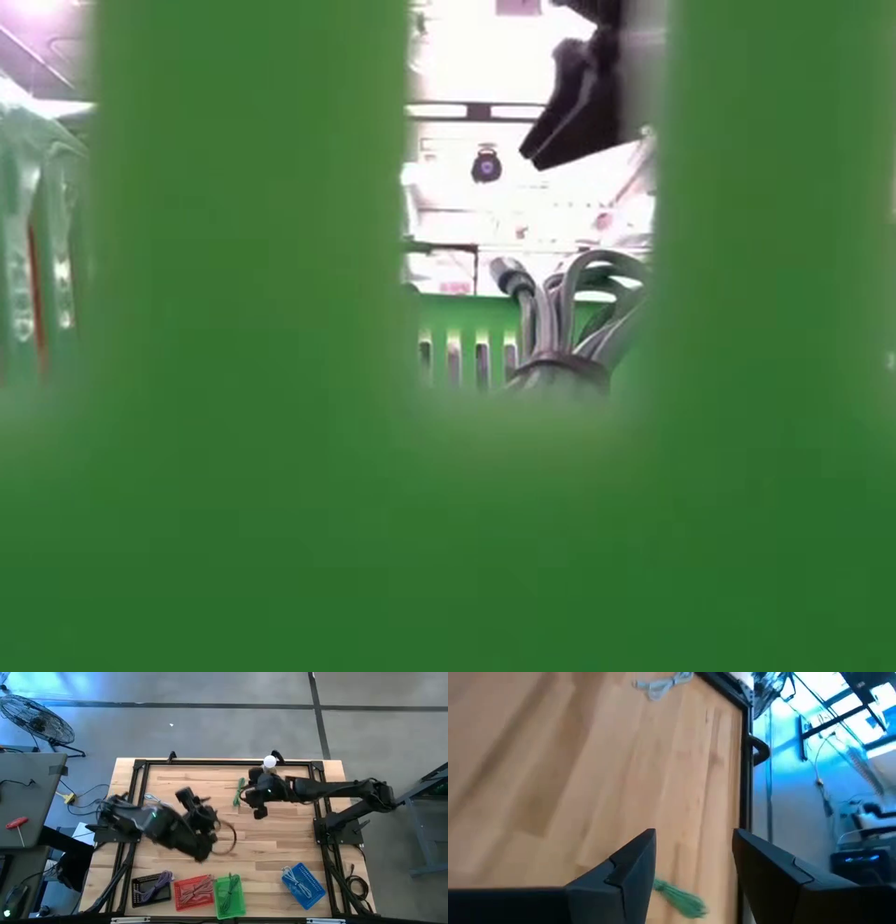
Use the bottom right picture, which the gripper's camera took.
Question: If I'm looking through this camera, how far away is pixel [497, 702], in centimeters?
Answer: ~27.4 centimeters.

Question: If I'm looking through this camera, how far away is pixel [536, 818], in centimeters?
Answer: ~26.2 centimeters.

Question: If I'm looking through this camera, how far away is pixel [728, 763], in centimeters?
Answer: ~50.2 centimeters.

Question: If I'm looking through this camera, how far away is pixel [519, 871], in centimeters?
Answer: ~23.8 centimeters.

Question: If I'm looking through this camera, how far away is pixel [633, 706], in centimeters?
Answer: ~39.6 centimeters.

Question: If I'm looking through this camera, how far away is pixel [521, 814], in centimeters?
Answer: ~25.5 centimeters.

